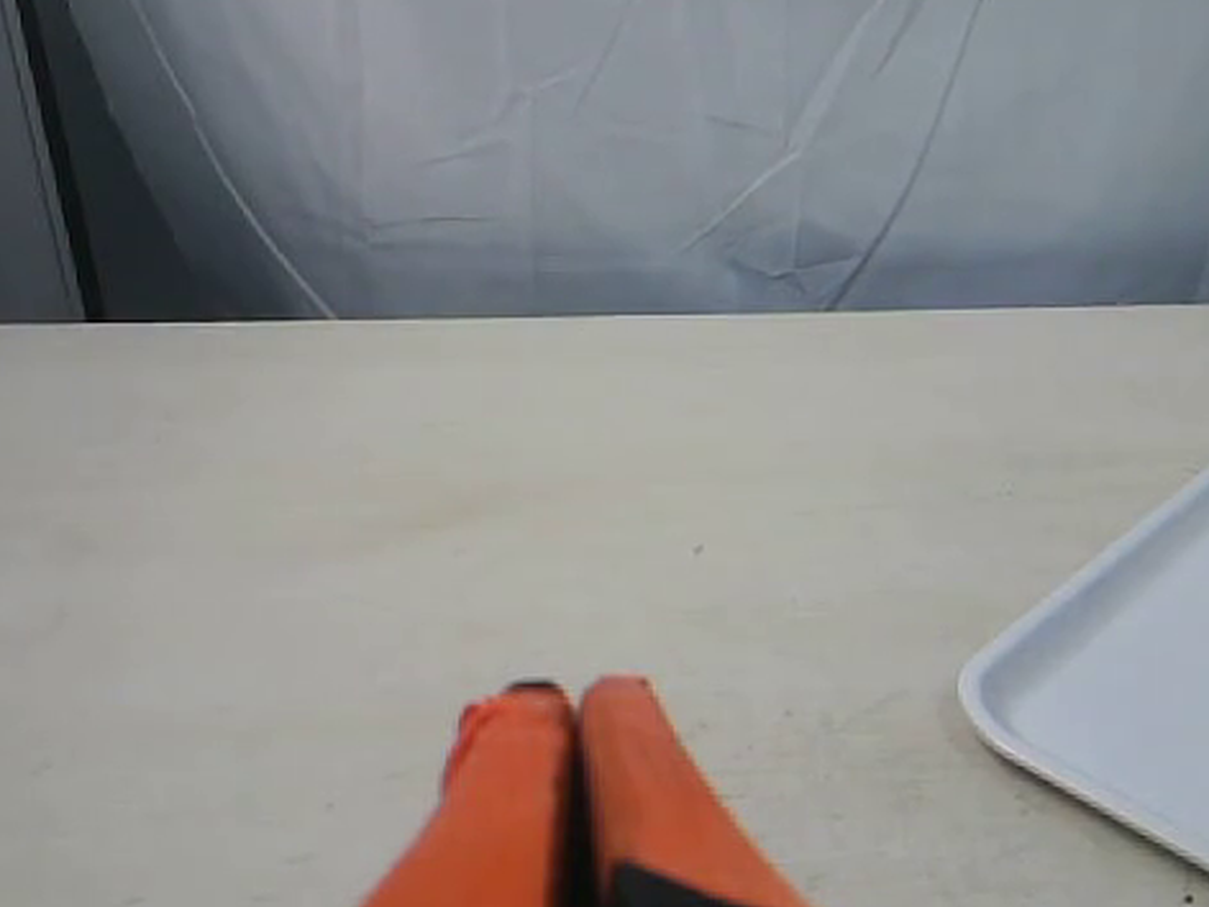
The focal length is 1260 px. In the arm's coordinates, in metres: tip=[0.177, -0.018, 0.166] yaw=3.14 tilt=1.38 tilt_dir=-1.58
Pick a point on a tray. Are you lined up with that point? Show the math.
Tray: at (1207, 677)
Where the gripper would land if lowered vertically: below the image
Error right in the image ≈ 0.229 m
Error up in the image ≈ 0.246 m
Image right, in the arm's axes = (cos(yaw), sin(yaw)) = (cos(3.14), sin(3.14)) = (-1.000, 0.002)
Image up, in the arm's axes = (-sin(yaw), cos(yaw)) = (-0.002, -1.000)
Move = error right × image right + error up × image up = 0.229 × (-1.000, 0.002) + 0.246 × (-0.002, -1.000) = (-0.229, -0.246) m
Goal = tip + move = (0.177, -0.018) + (-0.229, -0.246) = (-0.052, -0.264) m
Distance to move = √((-0.229)² + (-0.246)²) = 0.336 m
Lined up (within 0.02 m)? 0.336 ≥ 0.02, so no
